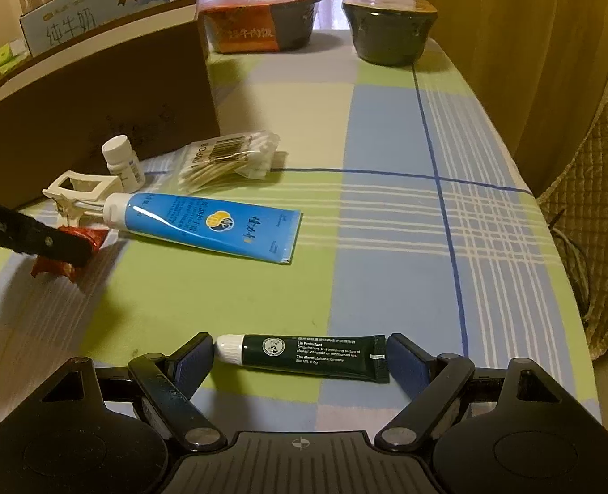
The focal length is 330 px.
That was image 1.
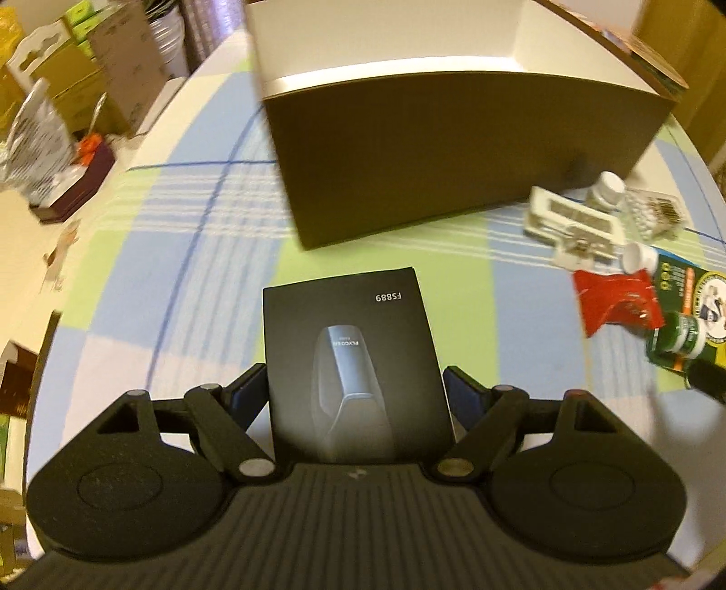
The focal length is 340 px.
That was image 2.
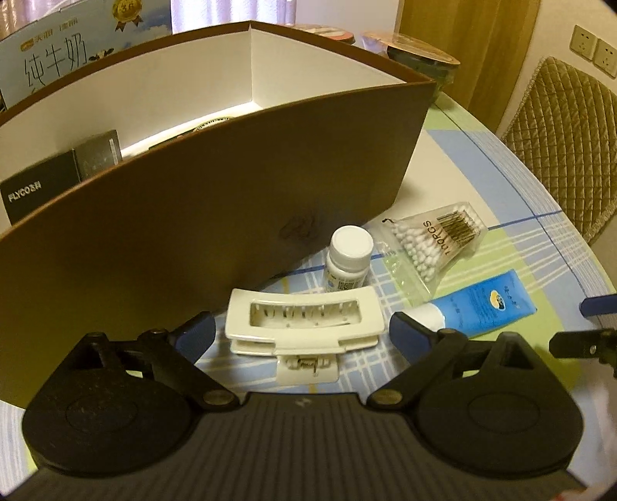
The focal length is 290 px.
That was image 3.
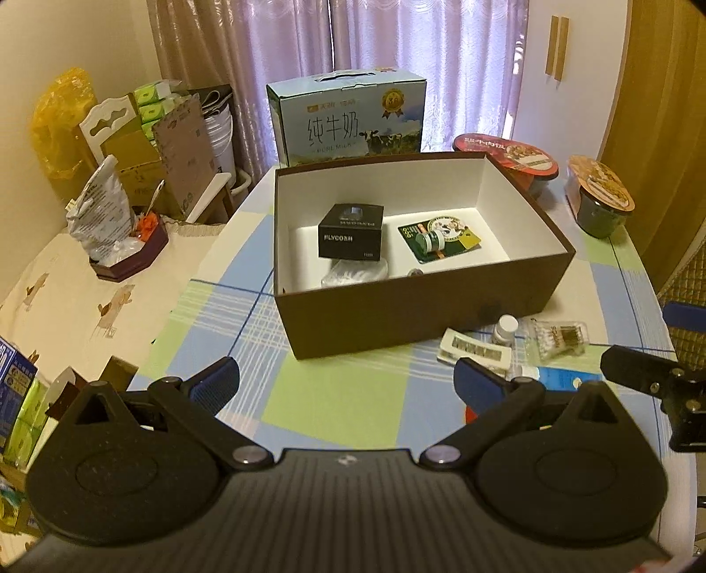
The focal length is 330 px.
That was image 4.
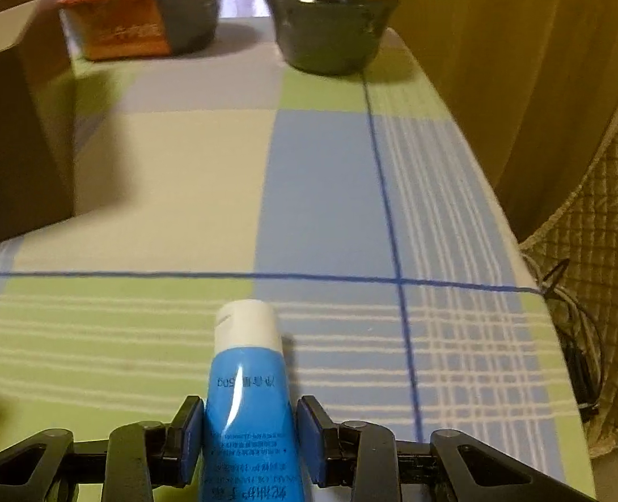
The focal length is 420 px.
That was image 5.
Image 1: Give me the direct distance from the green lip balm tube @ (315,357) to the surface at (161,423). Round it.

Approximately 9 centimetres.

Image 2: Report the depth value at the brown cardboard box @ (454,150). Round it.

Approximately 16 centimetres.

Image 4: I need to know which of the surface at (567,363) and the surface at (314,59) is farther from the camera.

The surface at (314,59).

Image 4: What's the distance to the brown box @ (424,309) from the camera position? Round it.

Approximately 34 centimetres.

